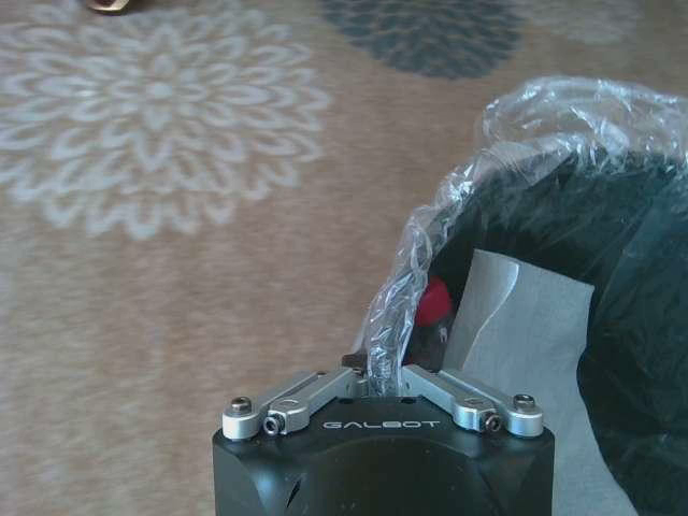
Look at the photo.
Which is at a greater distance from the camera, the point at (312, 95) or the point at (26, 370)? Of the point at (312, 95) and the point at (26, 370), the one with the larger depth is the point at (312, 95).
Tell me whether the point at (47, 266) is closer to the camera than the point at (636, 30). yes
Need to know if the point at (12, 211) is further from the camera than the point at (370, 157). no
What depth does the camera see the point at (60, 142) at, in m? From where the picture was taken, the point at (60, 142) is about 0.493 m away.
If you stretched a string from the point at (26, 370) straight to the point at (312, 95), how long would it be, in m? The Euclidean distance from the point at (26, 370) to the point at (312, 95) measures 0.468 m.
